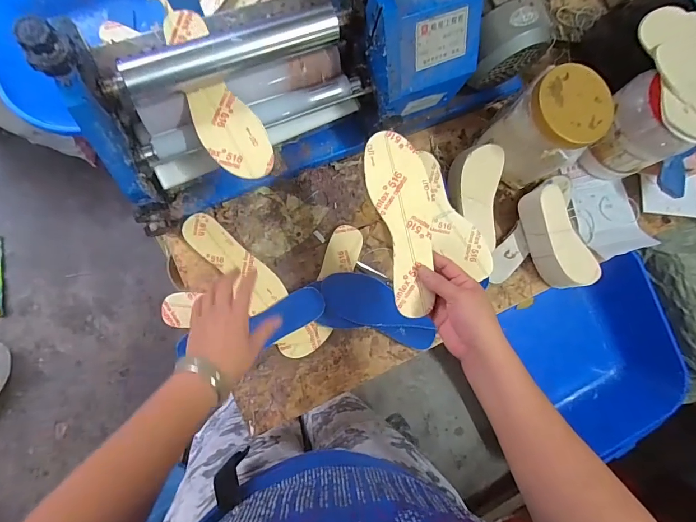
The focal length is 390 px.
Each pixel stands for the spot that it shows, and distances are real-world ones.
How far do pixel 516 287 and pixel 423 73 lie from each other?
394mm

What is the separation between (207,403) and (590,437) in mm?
1376

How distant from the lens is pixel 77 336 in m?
1.205

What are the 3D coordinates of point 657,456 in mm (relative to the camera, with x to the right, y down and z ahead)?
(1147, 726, 1446)

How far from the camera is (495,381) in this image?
0.416m

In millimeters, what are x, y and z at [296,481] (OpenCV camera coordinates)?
(-43, 184, 325)

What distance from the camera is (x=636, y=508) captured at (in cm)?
33.6

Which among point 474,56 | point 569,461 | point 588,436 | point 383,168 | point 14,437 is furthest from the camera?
point 588,436

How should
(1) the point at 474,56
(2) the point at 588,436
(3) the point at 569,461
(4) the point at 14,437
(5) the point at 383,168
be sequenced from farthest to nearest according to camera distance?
(2) the point at 588,436, (4) the point at 14,437, (1) the point at 474,56, (5) the point at 383,168, (3) the point at 569,461

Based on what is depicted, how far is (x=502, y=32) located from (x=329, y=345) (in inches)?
20.79

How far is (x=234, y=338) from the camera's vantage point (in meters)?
0.466

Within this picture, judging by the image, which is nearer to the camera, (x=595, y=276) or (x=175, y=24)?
(x=175, y=24)

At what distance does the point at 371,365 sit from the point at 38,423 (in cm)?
111.6

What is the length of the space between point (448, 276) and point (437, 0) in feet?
1.114

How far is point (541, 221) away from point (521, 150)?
11.8 centimetres

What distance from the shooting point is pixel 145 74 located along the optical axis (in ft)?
1.428

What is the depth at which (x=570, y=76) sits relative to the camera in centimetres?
55.5

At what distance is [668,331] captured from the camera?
1192 millimetres

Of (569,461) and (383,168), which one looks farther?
(383,168)

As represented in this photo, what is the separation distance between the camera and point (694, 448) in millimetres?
1356

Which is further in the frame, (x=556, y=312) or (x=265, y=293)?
(x=556, y=312)

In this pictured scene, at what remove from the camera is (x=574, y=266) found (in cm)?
64.6

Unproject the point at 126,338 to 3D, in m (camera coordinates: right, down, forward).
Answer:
(-0.704, 0.247, 1.240)
